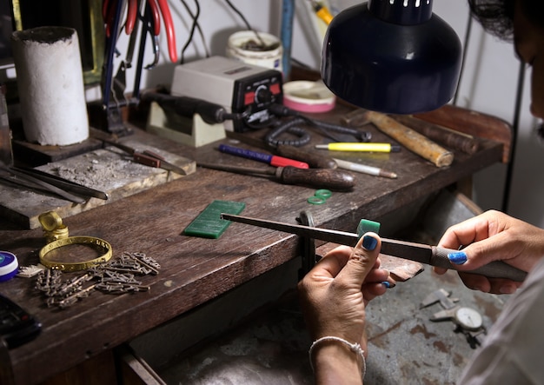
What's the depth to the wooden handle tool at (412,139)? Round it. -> About 126cm
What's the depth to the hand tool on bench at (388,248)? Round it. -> About 98cm
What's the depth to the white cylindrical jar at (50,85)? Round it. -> About 113cm
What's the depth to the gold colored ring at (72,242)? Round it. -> About 100cm
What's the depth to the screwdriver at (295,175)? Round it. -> About 113cm
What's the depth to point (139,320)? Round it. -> About 92cm
